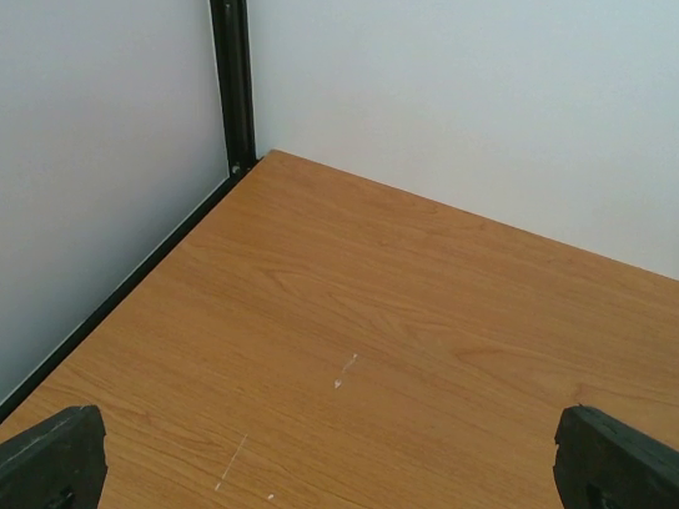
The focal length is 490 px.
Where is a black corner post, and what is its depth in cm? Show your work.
Position in the image: (236, 46)
Edges: (217, 70), (250, 68)
Size in the image = √((250 - 217)² + (70 - 68)²) = 33 px
Actual size ≈ 3.8 cm
Distance = focal length × actual size / size in the image = 490 × 3.8 / 33 = 56.4 cm
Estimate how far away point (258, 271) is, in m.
0.508
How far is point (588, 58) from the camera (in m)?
0.431
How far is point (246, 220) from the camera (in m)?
0.561
